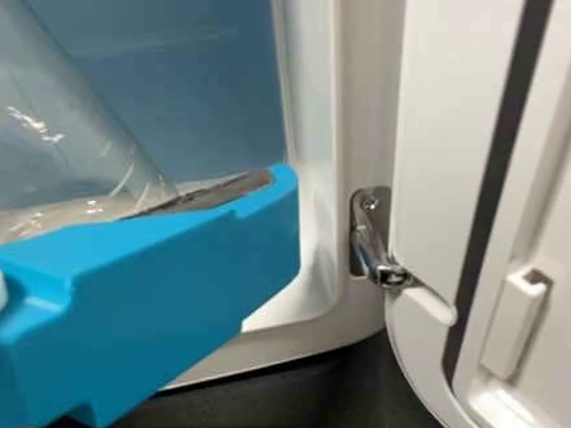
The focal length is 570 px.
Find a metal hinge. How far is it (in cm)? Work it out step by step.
Location: (370, 202)
Opposite edges: (360, 189), (387, 289)
Size in the image = sqrt((387 - 360)^2 + (289 - 189)^2) = 104 px
Real size ≈ 2.9 cm
Distance from the camera = focal length * real size / size in the image = 570 * 2.9 / 104 = 15.9 cm
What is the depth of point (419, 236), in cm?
14.6
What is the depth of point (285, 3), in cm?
18.1
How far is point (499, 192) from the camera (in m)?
0.12
